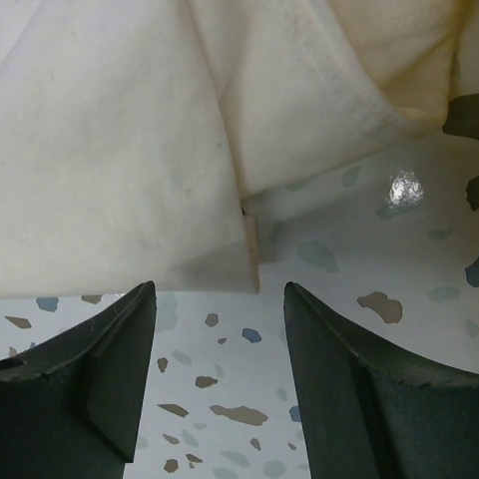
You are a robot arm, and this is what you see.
how far is the cloth located at <85, 142> away from the gripper tips
A: 6.0 inches
B: 3.0 inches
Answer: B
